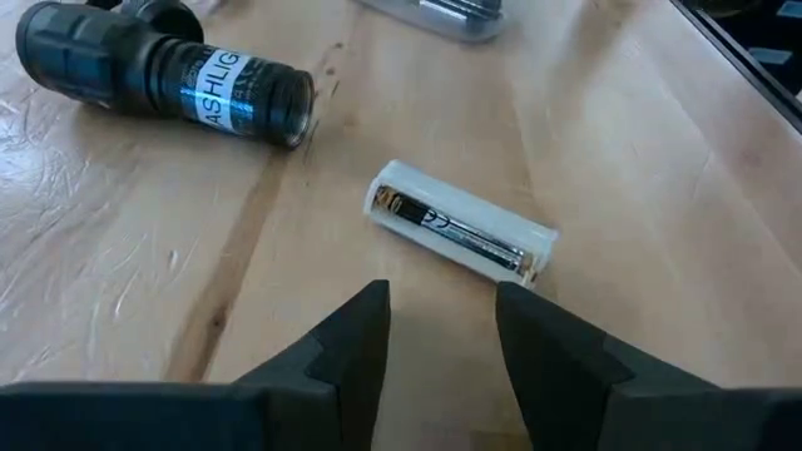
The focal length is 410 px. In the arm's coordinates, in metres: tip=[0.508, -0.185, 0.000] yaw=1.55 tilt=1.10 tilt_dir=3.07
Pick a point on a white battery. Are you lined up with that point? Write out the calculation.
White battery: at (461, 234)
Spot straight below the gripper: (438, 309)
Gap right in the image ≈ 0.005 m
Gap up in the image ≈ 0.016 m
Image right, in the arm's axes = (cos(yaw), sin(yaw)) = (cos(1.55), sin(1.55)) = (0.021, 1.000)
Image up, in the arm's axes = (-sin(yaw), cos(yaw)) = (-1.000, 0.021)
Move = gap right × image right + gap up × image up = 0.005 × (0.021, 1.000) + 0.016 × (-1.000, 0.021) = (-0.016, 0.005) m
Target = tip + move = (0.508, -0.185) + (-0.016, 0.005) = (0.492, -0.180) m
Distance to move = √((-0.016)² + 0.005²) = 0.017 m
Lined up (within 0.02 m)? 0.017 < 0.02, so yes
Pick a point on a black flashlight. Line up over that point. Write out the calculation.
Black flashlight: at (164, 73)
Spot straight below the gripper: (438, 309)
Gap right in the image ≈ -0.092 m
Gap up in the image ≈ 0.067 m
Image right, in the arm's axes = (cos(yaw), sin(yaw)) = (cos(1.55), sin(1.55)) = (0.021, 1.000)
Image up, in the arm's axes = (-sin(yaw), cos(yaw)) = (-1.000, 0.021)
Move = gap right × image right + gap up × image up = -0.092 × (0.021, 1.000) + 0.067 × (-1.000, 0.021) = (-0.069, -0.091) m
Target = tip + move = (0.508, -0.185) + (-0.069, -0.091) = (0.439, -0.276) m
Distance to move = √((-0.069)² + (-0.091)²) = 0.114 m
Lined up already (within 0.02 m)? 0.114 ≥ 0.02, so no
